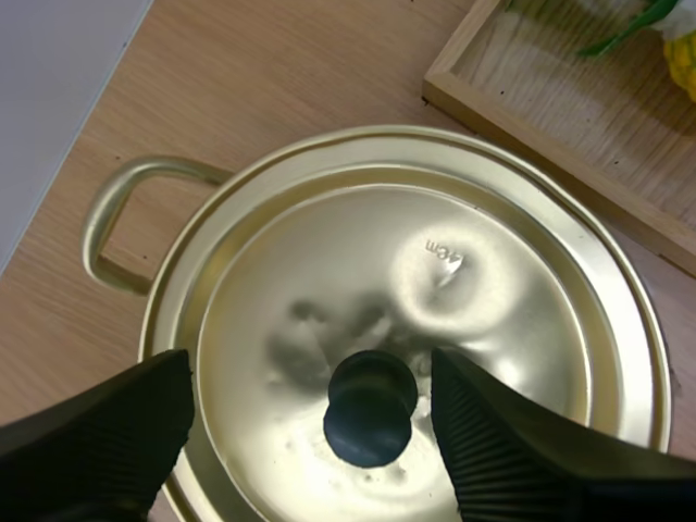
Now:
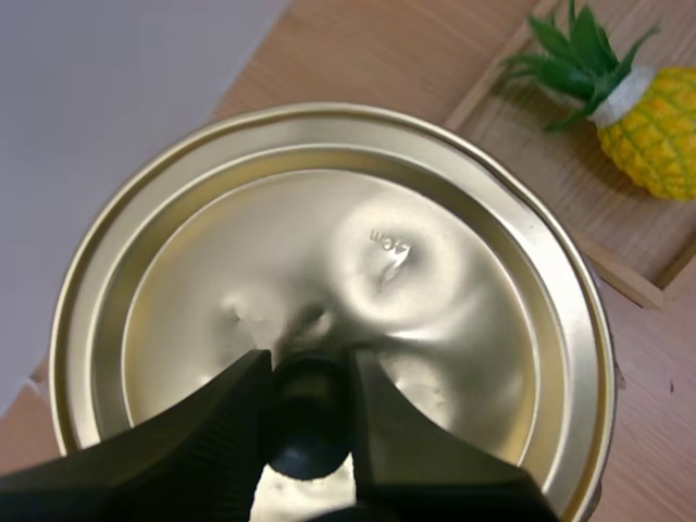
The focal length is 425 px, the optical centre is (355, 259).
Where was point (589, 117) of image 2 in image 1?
[656, 26]
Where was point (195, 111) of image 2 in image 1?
[95, 57]
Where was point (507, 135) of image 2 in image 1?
[527, 65]
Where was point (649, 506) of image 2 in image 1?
out of view
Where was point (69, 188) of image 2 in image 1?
out of view
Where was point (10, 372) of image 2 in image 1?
out of view
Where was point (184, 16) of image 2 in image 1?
out of view
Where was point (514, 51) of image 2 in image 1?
out of view
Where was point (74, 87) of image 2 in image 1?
out of view
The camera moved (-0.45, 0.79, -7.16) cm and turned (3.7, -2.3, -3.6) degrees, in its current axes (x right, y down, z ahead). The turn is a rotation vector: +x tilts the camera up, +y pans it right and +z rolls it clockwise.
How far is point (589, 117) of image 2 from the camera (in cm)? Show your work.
Same point in image 1: (656, 26)
Lens distortion: small
With the camera's turn undone = (656, 26) rotated by (-3.7, 2.3, 3.6) degrees = (686, 74)
Disparity in x = 686 - 589 = 97 px
Pixels from centre = 686 - 355 = 331 px
Depth = (focal length * move right - pixels from centre * move ahead) / disparity = (425 * (-0.45) - 331 * (-7.16)) / 97 = (-191.25 - (-2369.96)) / 97 = 2178.71 / 97 = 22.5 cm
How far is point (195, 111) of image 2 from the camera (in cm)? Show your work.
Same point in image 1: (95, 57)
Lens distortion: small
With the camera's turn undone = (95, 57) rotated by (-3.7, 2.3, 3.6) degrees = (136, 79)
Disparity in x = 136 - 195 = -59 px
Pixels from centre = 136 - 355 = -219 px
Depth = (focal length * move right - pixels from centre * move ahead) / disparity = (425 * (-0.45) - (-219) * (-7.16)) / (-59) = (-191.25 - 1568.04) / (-59) = -1759.29 / (-59) = 29.8 cm
